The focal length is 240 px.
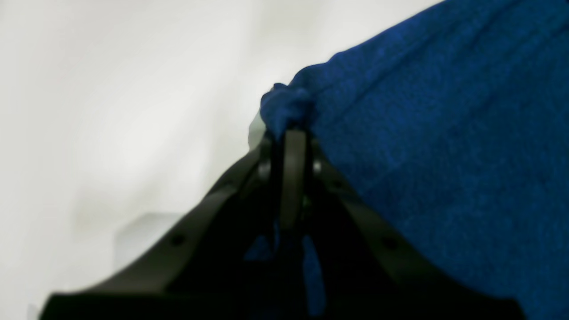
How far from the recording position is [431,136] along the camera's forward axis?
0.440ft

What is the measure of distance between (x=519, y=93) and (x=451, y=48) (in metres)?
0.05

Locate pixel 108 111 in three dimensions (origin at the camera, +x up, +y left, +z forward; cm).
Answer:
(2.7, 9.3, 12.4)

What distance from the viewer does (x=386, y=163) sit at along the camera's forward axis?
0.429 feet

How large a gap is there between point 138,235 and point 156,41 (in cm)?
10.3

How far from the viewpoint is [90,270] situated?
0.385 feet

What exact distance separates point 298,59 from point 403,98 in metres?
0.06

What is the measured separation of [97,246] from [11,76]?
0.10 metres

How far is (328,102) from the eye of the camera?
0.13 metres

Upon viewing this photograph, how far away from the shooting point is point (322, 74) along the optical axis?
135 mm

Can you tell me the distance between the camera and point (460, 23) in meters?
0.14

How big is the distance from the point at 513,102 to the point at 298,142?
137mm

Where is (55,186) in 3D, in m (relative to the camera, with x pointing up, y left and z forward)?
(-0.011, 0.115, 0.117)

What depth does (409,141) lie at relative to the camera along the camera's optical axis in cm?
13.3

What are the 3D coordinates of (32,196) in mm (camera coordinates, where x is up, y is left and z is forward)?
(-16, 125, 115)

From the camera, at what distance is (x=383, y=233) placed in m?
0.07

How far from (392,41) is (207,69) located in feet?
0.35

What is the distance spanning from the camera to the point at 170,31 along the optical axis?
0.13 metres
